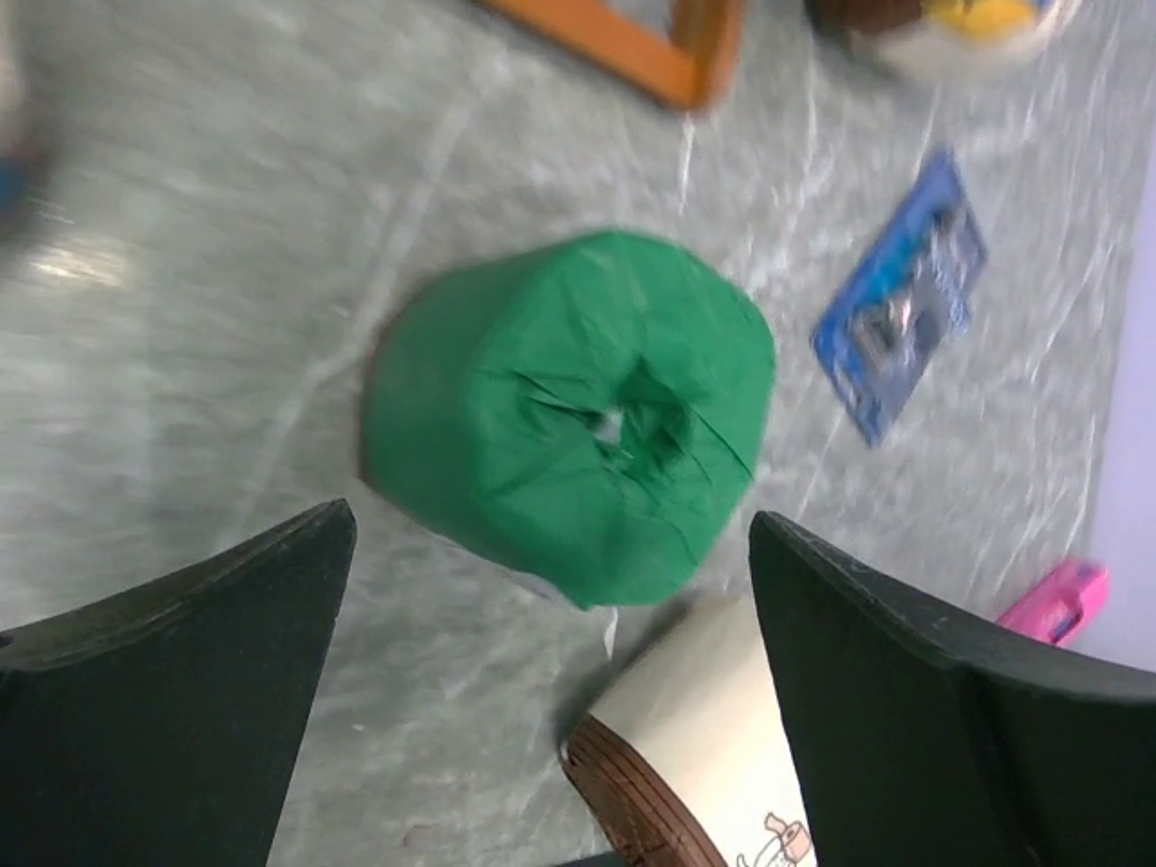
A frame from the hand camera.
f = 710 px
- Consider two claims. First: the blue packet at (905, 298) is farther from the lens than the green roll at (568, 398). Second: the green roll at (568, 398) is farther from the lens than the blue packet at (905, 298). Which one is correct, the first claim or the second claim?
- the first claim
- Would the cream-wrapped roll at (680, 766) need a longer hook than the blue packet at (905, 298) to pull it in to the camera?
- no
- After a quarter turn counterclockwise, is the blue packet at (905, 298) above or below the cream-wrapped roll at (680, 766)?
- above
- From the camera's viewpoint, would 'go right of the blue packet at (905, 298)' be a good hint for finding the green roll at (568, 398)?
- no
